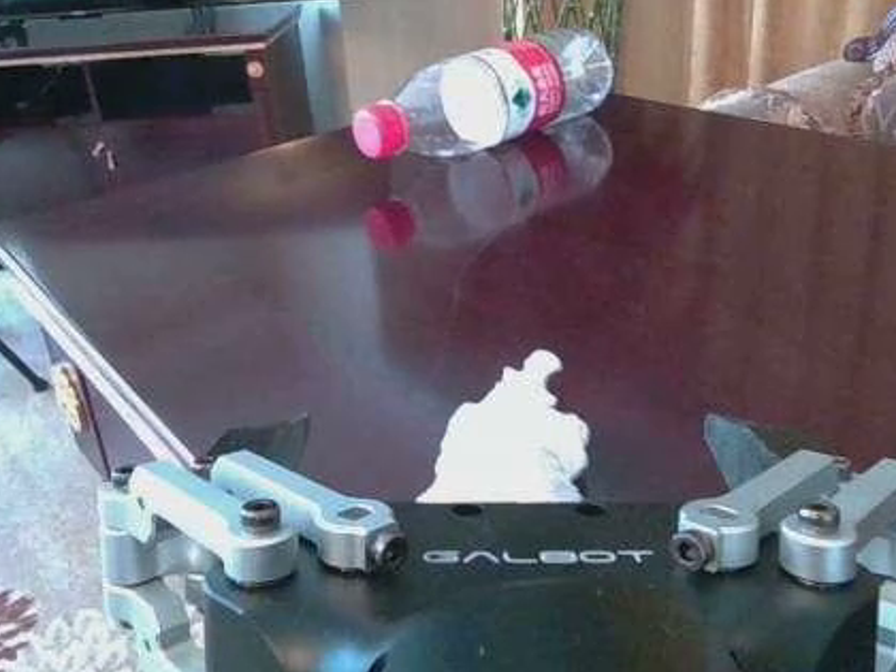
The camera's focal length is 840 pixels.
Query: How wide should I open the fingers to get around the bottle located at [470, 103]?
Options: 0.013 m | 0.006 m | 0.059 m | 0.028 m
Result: 0.059 m
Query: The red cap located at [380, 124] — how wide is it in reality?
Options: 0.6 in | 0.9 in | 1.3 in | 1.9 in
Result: 1.3 in
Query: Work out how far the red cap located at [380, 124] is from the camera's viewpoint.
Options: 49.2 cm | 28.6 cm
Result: 49.2 cm
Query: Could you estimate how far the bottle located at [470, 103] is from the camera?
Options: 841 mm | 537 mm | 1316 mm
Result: 537 mm
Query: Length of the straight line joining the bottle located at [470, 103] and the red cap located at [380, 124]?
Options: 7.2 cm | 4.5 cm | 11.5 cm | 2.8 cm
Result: 7.2 cm
